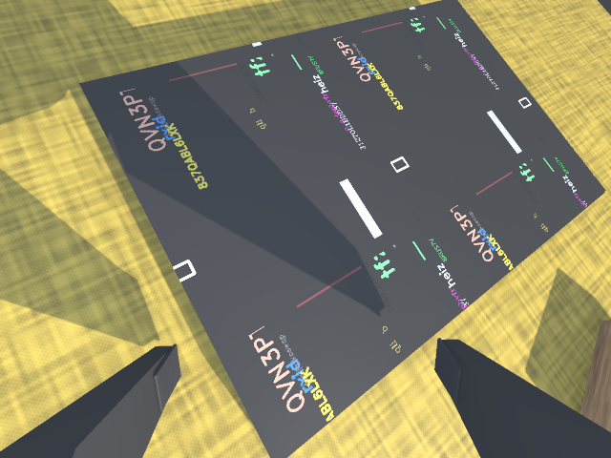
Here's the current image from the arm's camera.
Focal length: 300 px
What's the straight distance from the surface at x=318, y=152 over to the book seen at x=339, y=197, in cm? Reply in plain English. About 2.5 cm apart.
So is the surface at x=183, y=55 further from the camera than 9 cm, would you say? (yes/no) yes
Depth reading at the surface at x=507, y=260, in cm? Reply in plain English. Its depth is about 15.8 cm.
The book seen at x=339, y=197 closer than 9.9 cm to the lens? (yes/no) no
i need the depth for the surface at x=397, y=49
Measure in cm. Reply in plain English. 18.7 cm from the camera.
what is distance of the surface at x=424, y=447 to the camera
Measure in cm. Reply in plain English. About 13.9 cm.
